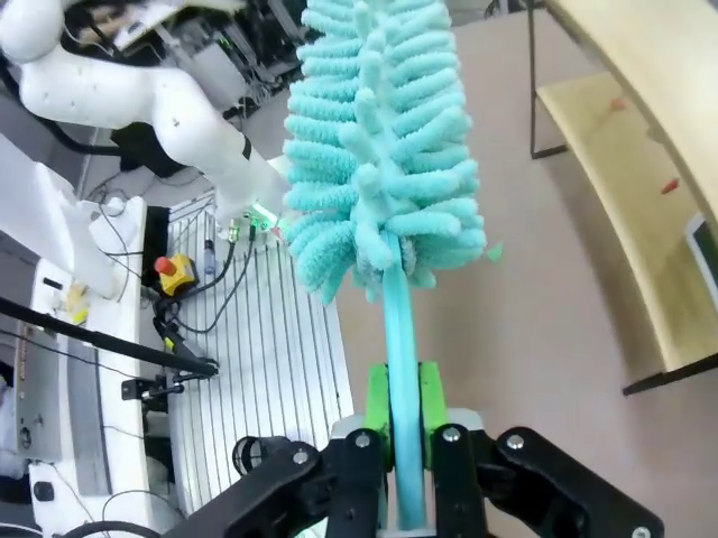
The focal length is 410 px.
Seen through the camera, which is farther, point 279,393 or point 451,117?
point 279,393

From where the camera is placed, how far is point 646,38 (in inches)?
8.39

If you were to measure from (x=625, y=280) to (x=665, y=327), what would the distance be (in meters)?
0.196

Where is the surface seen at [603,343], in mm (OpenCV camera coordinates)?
(331, 84, 461)

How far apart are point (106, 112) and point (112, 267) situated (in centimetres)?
50.4

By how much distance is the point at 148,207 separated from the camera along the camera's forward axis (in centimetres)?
103.1

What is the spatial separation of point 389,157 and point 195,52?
2343 mm

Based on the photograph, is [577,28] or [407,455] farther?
[577,28]

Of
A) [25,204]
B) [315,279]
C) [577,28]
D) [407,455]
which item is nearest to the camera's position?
[407,455]

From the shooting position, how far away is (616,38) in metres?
0.228

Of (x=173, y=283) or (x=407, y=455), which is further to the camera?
(x=173, y=283)

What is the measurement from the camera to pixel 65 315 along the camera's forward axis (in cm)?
95.2

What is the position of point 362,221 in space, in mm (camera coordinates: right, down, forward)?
(4, -20, 137)

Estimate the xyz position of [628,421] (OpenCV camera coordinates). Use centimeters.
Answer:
(35.3, 18.1, 41.2)

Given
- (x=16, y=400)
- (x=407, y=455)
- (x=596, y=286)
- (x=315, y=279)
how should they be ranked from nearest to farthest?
(x=407, y=455) → (x=315, y=279) → (x=596, y=286) → (x=16, y=400)

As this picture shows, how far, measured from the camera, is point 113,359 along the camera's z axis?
84.1 cm

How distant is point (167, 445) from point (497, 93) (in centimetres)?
101.0

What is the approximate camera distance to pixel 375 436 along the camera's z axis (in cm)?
11.0

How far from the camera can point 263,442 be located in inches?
26.89

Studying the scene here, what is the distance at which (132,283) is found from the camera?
0.902 metres

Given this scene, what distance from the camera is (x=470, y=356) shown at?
53.1 centimetres

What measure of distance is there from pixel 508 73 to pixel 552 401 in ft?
1.923

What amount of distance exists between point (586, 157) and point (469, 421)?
39.2 centimetres
